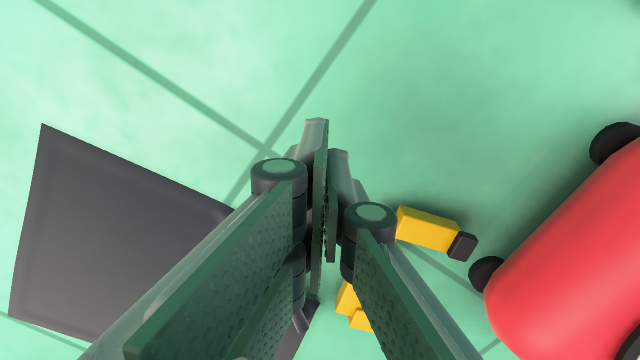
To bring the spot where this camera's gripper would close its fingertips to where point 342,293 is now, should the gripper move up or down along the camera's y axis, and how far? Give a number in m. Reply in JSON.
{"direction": "down", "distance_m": 0.096}

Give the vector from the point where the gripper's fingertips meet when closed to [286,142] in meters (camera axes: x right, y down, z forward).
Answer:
(-0.028, -0.031, 0.081)

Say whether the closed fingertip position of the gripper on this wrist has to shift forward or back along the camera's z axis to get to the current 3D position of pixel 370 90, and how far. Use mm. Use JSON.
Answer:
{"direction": "forward", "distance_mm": 64}

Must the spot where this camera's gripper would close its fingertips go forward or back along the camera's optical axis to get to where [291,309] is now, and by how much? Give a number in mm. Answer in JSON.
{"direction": "back", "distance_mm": 48}

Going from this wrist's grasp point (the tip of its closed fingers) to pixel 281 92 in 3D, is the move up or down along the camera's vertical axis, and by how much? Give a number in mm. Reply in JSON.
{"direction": "up", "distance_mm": 65}

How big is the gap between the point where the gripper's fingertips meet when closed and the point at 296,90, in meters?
0.095

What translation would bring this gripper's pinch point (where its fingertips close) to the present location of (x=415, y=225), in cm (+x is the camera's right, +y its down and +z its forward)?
(7.0, 3.2, 8.0)

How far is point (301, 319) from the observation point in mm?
289

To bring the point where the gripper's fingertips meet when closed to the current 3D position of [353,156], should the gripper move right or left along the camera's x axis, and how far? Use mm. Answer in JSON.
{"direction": "right", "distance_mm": 23}

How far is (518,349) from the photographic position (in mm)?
243

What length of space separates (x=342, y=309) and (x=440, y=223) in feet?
0.377

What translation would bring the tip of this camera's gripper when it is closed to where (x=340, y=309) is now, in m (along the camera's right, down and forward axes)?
(0.016, 0.112, 0.121)

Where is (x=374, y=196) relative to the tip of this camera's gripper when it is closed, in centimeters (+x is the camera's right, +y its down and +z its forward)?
(4.2, 1.1, 9.9)

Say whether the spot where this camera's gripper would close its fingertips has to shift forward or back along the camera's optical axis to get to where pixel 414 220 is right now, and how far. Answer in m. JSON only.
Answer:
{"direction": "forward", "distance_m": 0.078}

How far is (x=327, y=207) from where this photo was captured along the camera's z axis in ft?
0.426

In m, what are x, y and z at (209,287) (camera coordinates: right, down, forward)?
(-0.023, 0.022, 0.068)

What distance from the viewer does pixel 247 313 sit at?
0.089 m

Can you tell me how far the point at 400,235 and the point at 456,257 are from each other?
0.153ft

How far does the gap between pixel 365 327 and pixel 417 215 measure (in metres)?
0.117

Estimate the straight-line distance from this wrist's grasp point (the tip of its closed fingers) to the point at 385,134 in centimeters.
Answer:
9.8
